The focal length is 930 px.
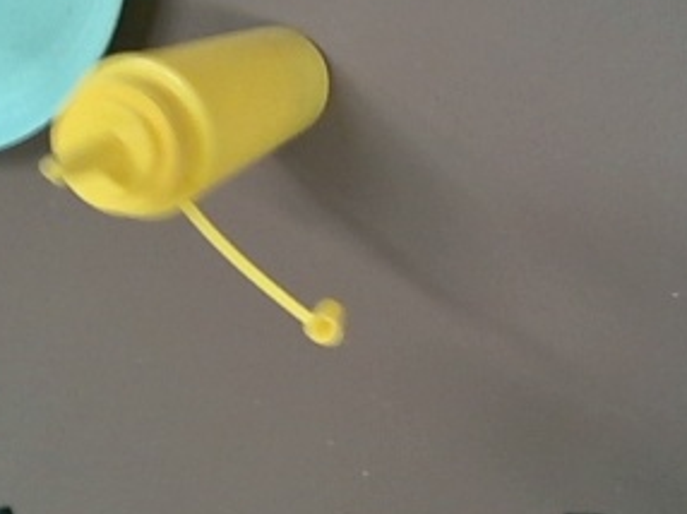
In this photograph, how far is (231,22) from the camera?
392mm

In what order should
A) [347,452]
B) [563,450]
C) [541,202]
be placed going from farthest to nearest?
1. [347,452]
2. [563,450]
3. [541,202]

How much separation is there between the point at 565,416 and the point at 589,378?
2.2cm

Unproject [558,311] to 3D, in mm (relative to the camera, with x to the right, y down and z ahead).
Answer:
(92, 23, 398)

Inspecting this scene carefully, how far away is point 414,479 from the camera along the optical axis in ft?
1.45

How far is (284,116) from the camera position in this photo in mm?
329

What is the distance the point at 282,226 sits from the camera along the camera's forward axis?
1.365 ft

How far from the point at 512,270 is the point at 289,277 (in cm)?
10.0

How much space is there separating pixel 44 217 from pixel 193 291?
0.08 m

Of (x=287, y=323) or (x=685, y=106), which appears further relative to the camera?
(x=287, y=323)

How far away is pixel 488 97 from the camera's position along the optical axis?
1.234ft

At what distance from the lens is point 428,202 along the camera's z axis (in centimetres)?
39.6

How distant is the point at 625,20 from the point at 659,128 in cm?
4.5

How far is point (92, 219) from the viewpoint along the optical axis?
43.9 cm

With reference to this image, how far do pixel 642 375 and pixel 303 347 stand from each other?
0.15m

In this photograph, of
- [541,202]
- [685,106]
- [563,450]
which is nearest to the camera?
[685,106]

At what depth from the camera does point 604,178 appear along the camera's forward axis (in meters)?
0.38

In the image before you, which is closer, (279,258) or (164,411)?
(279,258)

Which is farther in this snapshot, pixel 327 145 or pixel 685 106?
pixel 327 145

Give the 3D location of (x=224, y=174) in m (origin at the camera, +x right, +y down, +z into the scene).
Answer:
(-0.036, -0.025, 0.283)

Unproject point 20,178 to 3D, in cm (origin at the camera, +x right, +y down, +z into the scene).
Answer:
(-15.3, -3.7, 44.1)

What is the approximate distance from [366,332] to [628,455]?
0.13 meters

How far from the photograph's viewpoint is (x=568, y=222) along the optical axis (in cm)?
38.5
